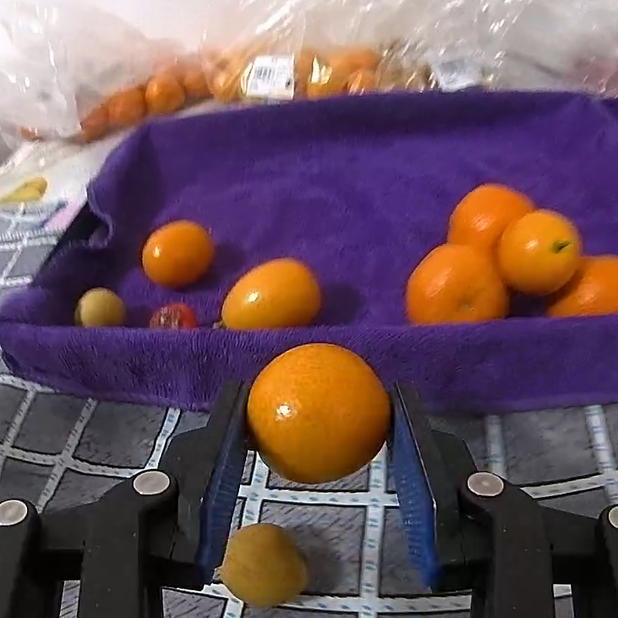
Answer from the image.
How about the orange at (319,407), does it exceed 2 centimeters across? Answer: Yes.
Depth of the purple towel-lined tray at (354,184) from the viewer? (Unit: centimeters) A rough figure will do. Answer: I'd estimate 28 centimeters.
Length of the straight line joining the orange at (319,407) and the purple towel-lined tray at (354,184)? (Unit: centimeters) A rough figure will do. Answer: Estimated: 20 centimeters.
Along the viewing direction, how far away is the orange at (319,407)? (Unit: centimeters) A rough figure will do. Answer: Depth: 10 centimeters.
